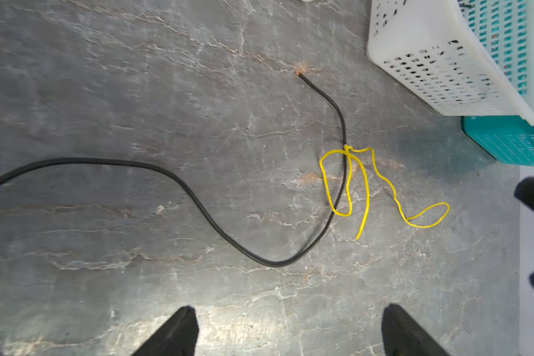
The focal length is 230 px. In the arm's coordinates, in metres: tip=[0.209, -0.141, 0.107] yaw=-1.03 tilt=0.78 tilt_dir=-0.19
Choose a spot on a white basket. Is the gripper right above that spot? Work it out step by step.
White basket: pixel (464, 86)
Spot straight below the gripper: (211, 271)
Error right in the picture ≈ 0.259 m
Error up in the picture ≈ 0.173 m
Picture right, in the arm's axes = (cos(yaw), sin(yaw)) = (cos(-1.03), sin(-1.03)) = (0.515, -0.857)
Picture up, in the arm's axes = (-sin(yaw), cos(yaw)) = (0.857, 0.515)
Move = error right × picture right + error up × picture up = 0.259 × (0.515, -0.857) + 0.173 × (0.857, 0.515) = (0.282, -0.133) m
Goal = tip + move = (0.209, -0.141) + (0.282, -0.133) = (0.491, -0.274) m
Distance to move = √(0.282² + (-0.133)²) = 0.312 m
Lined up (within 0.02 m)? 0.312 ≥ 0.02, so no
